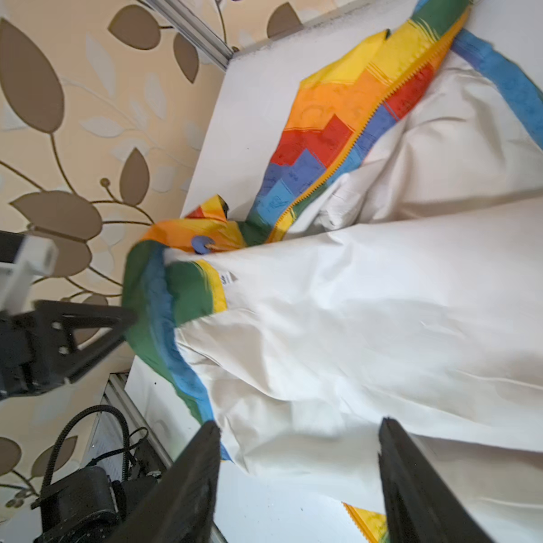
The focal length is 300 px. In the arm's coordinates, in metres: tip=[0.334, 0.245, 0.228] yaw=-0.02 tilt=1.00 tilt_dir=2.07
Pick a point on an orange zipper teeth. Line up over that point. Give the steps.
Orange zipper teeth: pixel (438, 48)
Going straight down, the gripper lands at: (447, 404)
Offset right in the picture ≈ 0.047 m (measured parallel to the ground, though from here the point appears left of the landing spot)
Offset up in the picture ≈ 0.312 m
Picture right, in the arm's axes = (cos(yaw), sin(yaw)) = (cos(-0.02), sin(-0.02)) = (1.000, -0.020)
Picture up, in the arm's axes = (-sin(yaw), cos(yaw)) = (0.020, 1.000)
Move = offset right * picture right + offset up * picture up = 0.047 * (1.000, -0.020) + 0.312 * (0.020, 1.000) = (0.053, 0.311) m
Target = tip + move = (0.334, 0.245) + (0.053, 0.311) = (0.387, 0.556) m
Length of the move = sqrt(0.053^2 + 0.311^2) = 0.315 m
Already lined up (within 0.02 m)? 0.315 >= 0.02, so no
